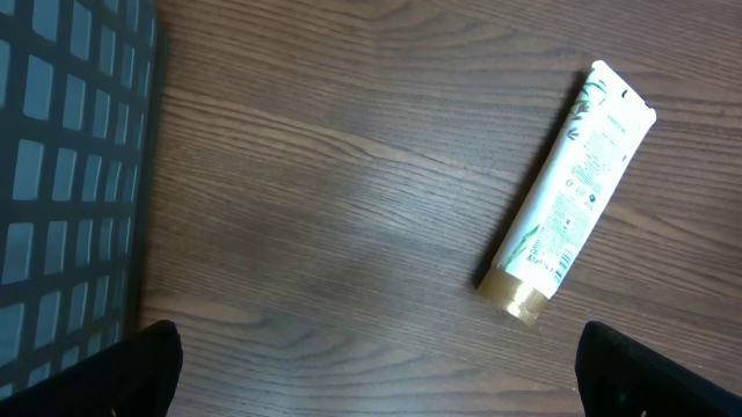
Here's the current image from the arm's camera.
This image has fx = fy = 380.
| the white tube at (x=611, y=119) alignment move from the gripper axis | right 18.3 centimeters; up 0.9 centimeters |
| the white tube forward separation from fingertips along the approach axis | 21.6 centimeters |
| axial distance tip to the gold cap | 15.0 centimeters |
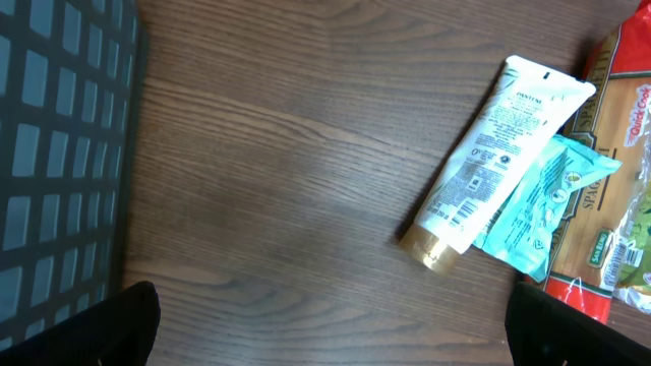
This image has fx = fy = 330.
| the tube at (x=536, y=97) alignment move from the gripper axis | right 18.4 centimeters; up 1.4 centimeters |
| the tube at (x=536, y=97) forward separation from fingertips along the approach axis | 22.1 centimeters |
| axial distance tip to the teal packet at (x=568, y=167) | 18.6 centimeters |
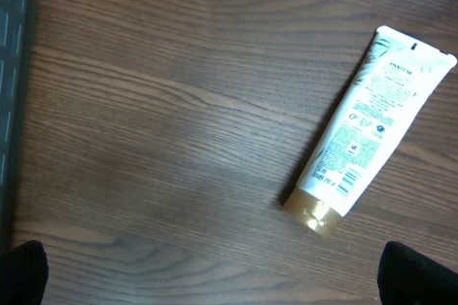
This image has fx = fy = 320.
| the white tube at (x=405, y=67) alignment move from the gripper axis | right 18.3 centimeters; up 1.2 centimeters |
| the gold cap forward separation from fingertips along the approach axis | 14.8 centimeters |
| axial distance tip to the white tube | 22.1 centimeters |
